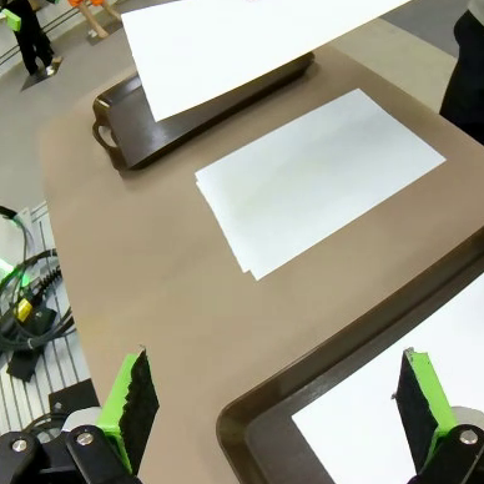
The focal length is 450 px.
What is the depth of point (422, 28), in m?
2.220
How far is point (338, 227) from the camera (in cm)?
55.3
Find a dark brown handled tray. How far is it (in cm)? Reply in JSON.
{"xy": [276, 465], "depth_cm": 40.1}
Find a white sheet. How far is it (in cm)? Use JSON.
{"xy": [295, 185], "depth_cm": 61.3}
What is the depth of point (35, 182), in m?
2.370
